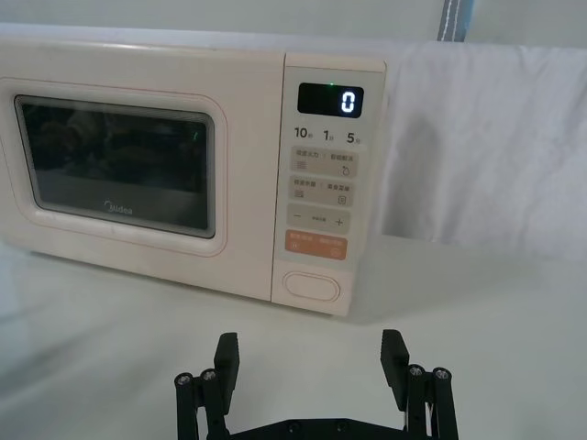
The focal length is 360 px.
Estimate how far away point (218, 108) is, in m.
0.320
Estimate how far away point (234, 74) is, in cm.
30.5
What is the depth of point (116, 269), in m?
0.436
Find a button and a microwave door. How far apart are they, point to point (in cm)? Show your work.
Button: at (311, 286), depth ≈ 36.1 cm
Microwave door: at (137, 73), depth ≈ 32.4 cm
Difference across the image ≈ 25.4 cm
Depth difference = 36.1 - 32.4 = 3.7 cm
Straight-line distance = √(difference across the image² + depth difference²) = √(25.4² + 3.7²) = 25.7 cm
